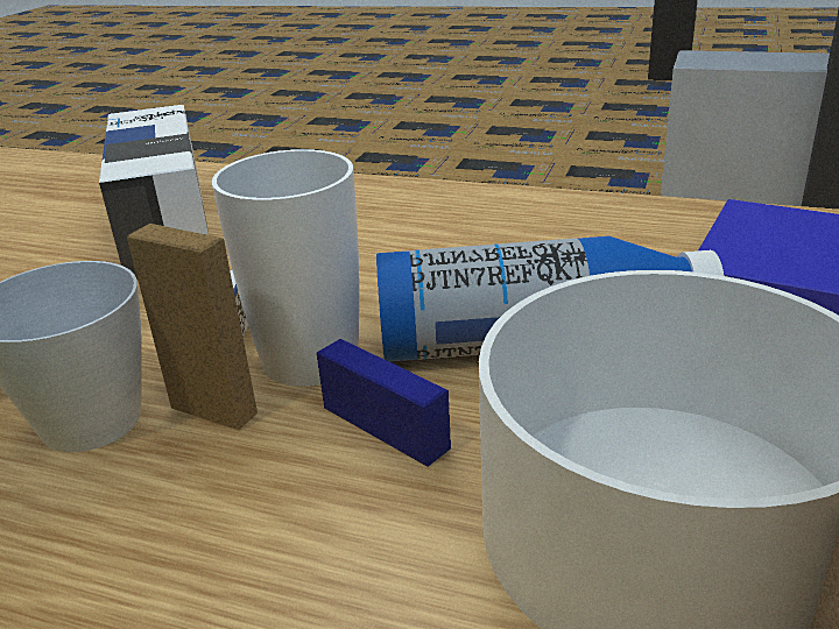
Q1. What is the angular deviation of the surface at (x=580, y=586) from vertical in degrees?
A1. 0 degrees

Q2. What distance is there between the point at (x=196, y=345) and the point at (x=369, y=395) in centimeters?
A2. 7 centimetres

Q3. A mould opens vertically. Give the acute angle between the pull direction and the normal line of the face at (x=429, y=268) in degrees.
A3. 22 degrees

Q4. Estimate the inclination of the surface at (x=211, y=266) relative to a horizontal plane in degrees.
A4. 90 degrees

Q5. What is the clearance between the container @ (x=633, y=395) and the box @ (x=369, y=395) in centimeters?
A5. 2 centimetres

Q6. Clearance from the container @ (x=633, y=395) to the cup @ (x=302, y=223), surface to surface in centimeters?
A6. 9 centimetres

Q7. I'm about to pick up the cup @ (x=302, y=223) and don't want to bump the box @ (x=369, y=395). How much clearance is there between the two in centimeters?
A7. 1 centimetre

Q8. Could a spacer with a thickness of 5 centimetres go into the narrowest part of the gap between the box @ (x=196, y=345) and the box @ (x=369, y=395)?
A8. No

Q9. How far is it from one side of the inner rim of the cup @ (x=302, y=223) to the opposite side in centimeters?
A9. 5 centimetres

